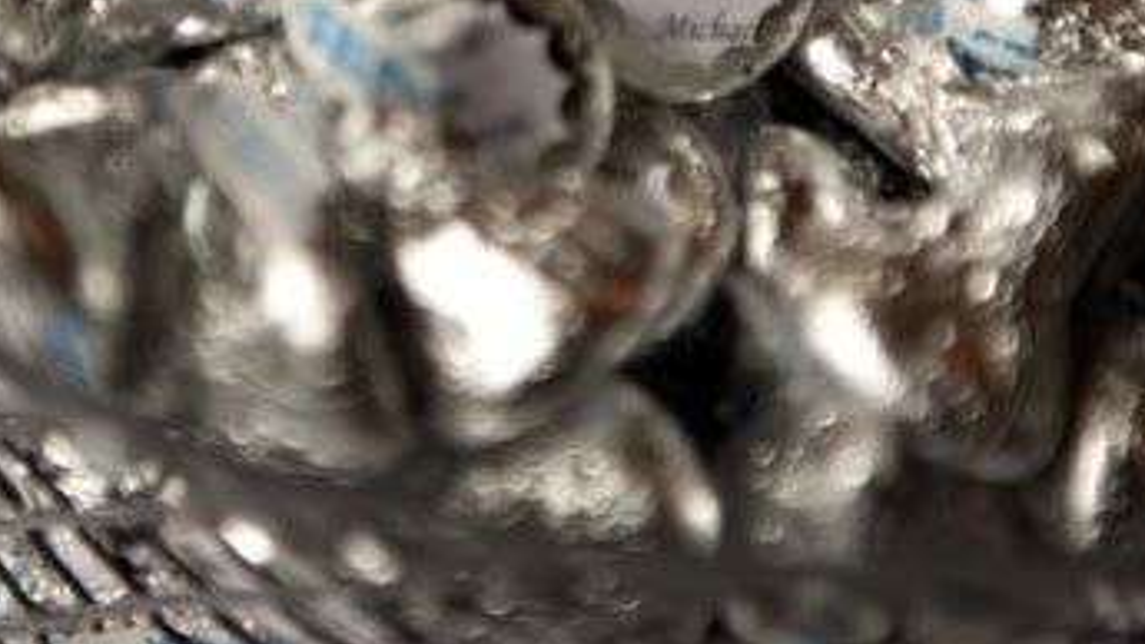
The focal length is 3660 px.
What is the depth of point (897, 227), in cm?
25.4
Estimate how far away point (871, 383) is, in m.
0.246
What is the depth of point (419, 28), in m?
0.244
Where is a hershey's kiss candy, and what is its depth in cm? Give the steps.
Position in the image: (944, 280)
Opposite edges: (764, 313), (1103, 253)
Size in pixels = √((1103 − 764)² + (313 − 253)²) = 344 px
Actual size ≈ 2.4 cm
Distance = focal length × actual size / size in pixels = 3660 × 2.4 / 344 = 25.5 cm
